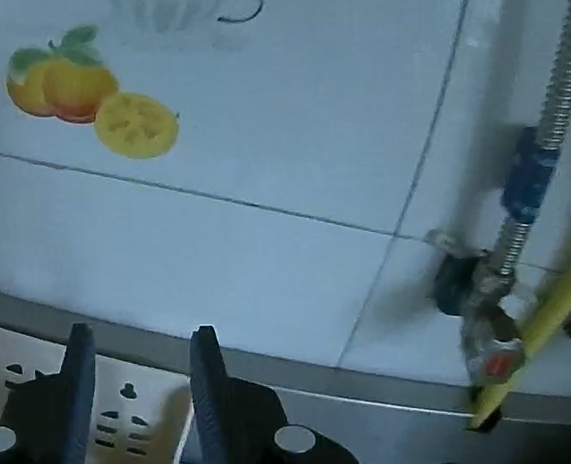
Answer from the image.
Camera-to-spot at pixel [104, 276] range?
1. 0.32m
2. 0.69m
1. 0.32m
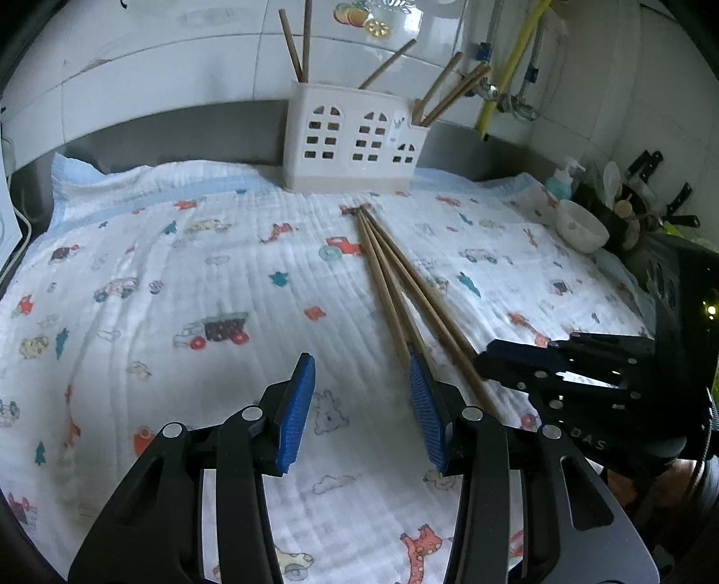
Camera-to-spot at pixel [223, 403] range?
1. 0.13m
2. 0.06m
3. 0.03m
4. 0.01m
1. 0.13m
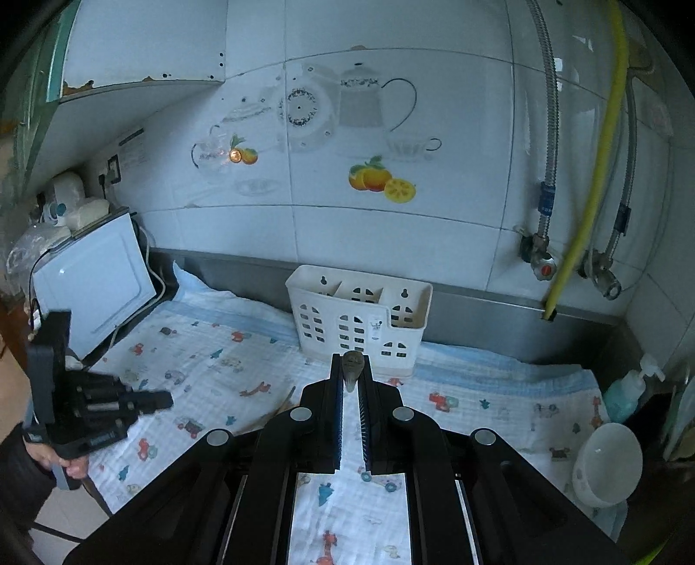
Camera-to-spot at pixel [512, 149] range?
1. 0.41m
2. 0.27m
2. 0.27m
